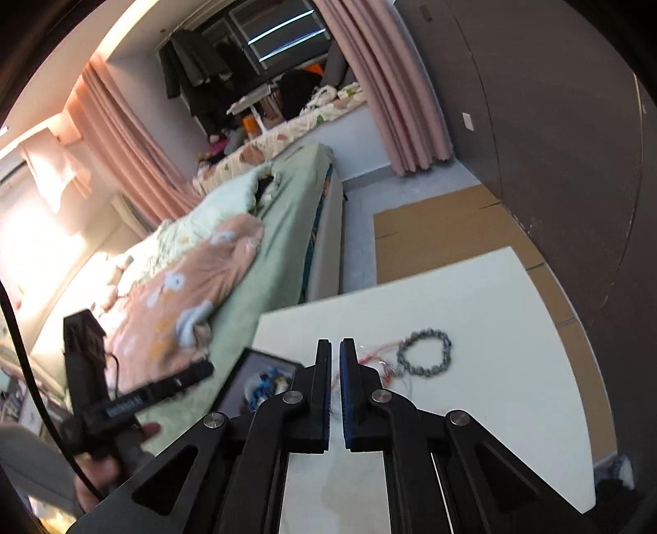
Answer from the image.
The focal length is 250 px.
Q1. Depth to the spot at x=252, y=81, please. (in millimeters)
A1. 1846 mm

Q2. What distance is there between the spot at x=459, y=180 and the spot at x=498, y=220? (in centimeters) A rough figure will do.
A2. 47 cm

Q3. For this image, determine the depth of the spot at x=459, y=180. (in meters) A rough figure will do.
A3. 1.27 m

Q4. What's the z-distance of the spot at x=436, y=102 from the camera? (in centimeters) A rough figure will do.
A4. 117 cm

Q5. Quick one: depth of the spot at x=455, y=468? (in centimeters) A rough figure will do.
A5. 5 cm

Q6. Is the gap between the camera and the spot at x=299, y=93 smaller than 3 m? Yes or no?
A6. yes

